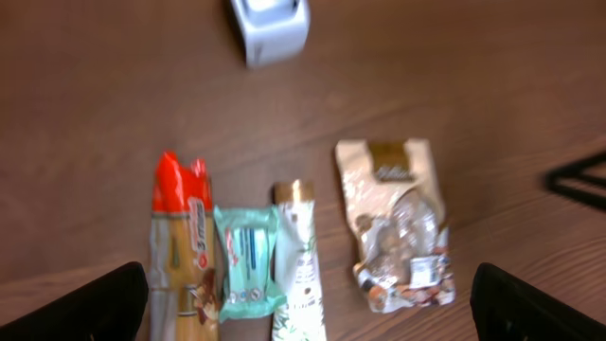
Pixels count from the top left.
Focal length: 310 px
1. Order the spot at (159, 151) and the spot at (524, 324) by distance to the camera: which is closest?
The spot at (524, 324)
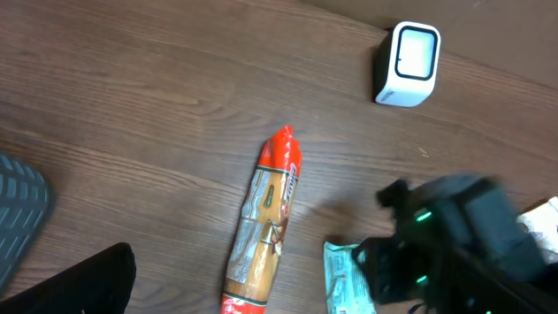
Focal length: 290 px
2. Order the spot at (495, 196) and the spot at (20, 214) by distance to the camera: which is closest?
The spot at (495, 196)
